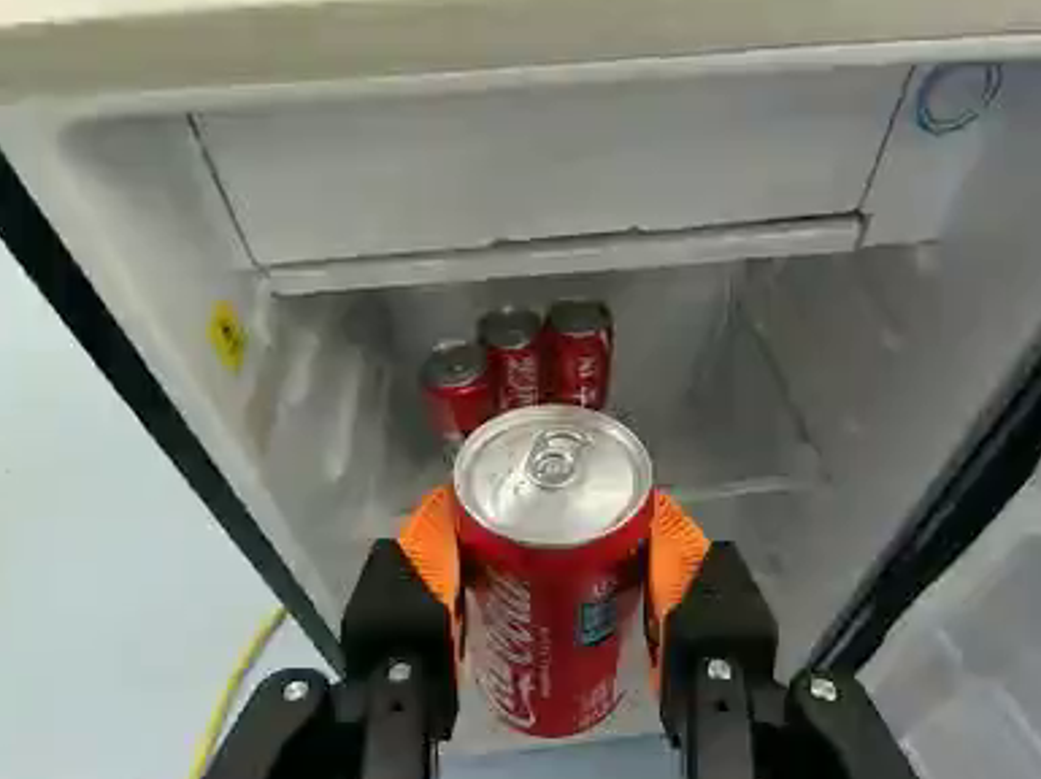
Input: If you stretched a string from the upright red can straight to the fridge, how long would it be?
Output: 17.0 centimeters
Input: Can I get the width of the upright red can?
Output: It measures about 4.2 centimeters.
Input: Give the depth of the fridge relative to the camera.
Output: The camera is 19.0 centimeters from the fridge.
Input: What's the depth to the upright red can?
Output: 14.9 centimeters, roughly.
